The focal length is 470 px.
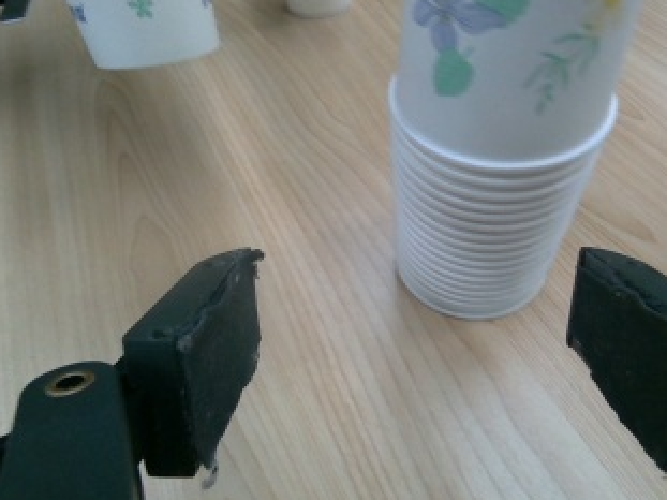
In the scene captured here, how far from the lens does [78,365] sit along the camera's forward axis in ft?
0.239

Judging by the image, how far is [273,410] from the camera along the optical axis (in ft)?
0.636

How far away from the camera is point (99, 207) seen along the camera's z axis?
27.7cm

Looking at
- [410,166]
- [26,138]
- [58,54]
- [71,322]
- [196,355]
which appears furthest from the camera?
[58,54]

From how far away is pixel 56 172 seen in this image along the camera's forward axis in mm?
300

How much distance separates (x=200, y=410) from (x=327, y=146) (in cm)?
22.6

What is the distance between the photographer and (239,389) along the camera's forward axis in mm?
92

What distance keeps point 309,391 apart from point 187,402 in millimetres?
131

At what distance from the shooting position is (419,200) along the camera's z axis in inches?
6.36

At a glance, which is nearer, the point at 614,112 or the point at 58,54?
the point at 614,112

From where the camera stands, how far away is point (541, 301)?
205mm

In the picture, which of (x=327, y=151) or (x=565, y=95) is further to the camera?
(x=327, y=151)

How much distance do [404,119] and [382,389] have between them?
110mm

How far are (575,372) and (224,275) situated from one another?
0.522 feet

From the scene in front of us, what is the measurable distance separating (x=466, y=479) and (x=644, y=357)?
115 millimetres

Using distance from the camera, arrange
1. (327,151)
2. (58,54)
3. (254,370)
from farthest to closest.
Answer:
(58,54) > (327,151) > (254,370)

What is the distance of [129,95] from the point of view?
1.107 ft

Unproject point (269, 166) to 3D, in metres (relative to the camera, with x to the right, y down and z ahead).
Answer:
(-0.037, -0.049, 0.278)

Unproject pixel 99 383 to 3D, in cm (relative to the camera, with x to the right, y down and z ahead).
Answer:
(-3.3, 1.9, 6.9)

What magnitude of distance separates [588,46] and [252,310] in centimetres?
9.9

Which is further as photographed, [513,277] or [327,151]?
[327,151]

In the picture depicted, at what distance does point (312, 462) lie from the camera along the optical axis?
0.589 ft

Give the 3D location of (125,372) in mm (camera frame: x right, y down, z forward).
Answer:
(-31, 18, 73)
